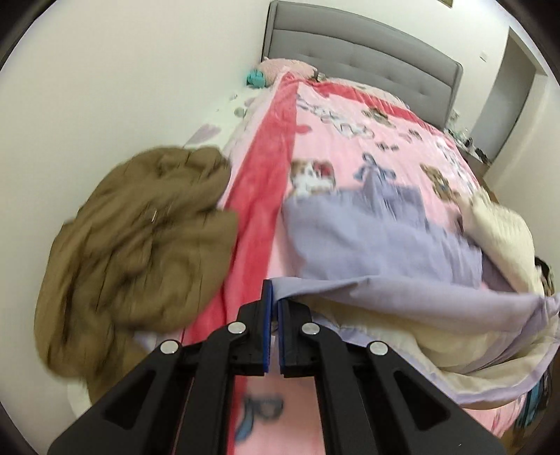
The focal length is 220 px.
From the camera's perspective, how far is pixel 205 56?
0.55 meters

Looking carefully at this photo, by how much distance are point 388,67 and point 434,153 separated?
855 millimetres

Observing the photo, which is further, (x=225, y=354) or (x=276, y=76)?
(x=276, y=76)

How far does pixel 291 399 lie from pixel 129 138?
2.014 ft

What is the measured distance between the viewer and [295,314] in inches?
3.67

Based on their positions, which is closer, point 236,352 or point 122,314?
point 236,352

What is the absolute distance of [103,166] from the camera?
32.7 cm

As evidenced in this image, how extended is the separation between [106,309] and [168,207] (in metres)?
0.18

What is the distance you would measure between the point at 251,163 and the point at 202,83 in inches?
17.54

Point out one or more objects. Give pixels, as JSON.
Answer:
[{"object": "lavender garment", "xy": [378, 238]}]

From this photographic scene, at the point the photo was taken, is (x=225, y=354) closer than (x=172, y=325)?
Yes

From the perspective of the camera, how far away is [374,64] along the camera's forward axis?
1066 mm

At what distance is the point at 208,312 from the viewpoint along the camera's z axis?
0.32 meters

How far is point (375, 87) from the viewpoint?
116.8cm

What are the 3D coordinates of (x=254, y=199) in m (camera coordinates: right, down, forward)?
(-0.049, -0.078, 0.467)

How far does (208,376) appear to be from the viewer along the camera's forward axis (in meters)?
0.05

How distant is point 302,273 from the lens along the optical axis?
1.086 ft

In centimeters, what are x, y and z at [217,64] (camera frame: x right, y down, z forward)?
(-25.0, -72.2, 66.8)
